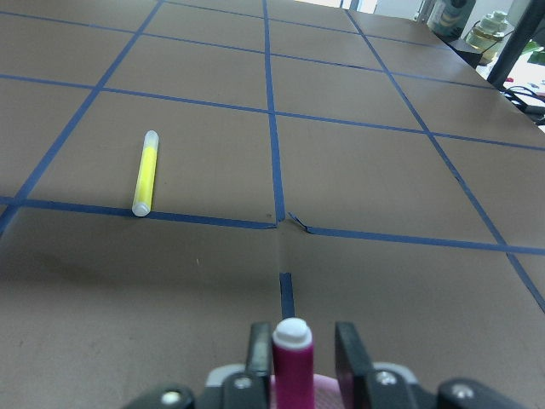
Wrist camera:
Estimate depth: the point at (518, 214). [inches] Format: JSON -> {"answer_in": 18.4}
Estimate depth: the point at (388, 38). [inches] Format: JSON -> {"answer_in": 38.3}
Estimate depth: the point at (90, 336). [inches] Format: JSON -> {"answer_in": 10.4}
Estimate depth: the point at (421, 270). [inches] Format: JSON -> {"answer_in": 14.5}
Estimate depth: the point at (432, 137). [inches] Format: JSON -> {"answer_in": 23.2}
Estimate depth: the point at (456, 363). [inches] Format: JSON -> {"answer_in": 11.7}
